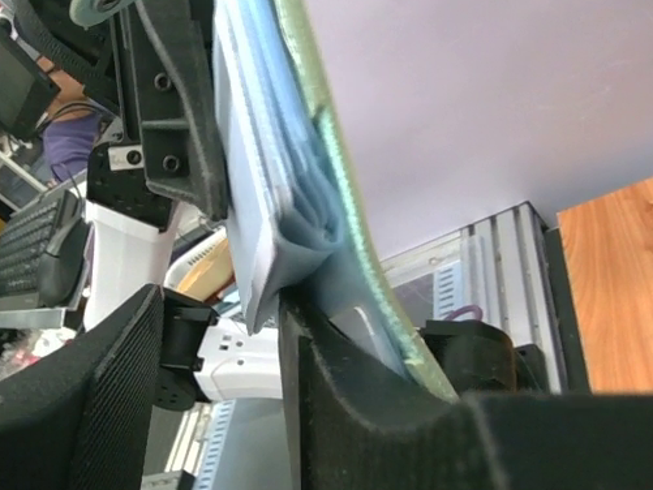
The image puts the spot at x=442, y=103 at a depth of 0.65 m.
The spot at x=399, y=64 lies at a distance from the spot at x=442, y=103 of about 0.07 m.
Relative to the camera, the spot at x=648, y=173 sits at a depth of 0.67 m.
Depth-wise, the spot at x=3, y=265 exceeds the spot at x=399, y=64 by 0.13 m.
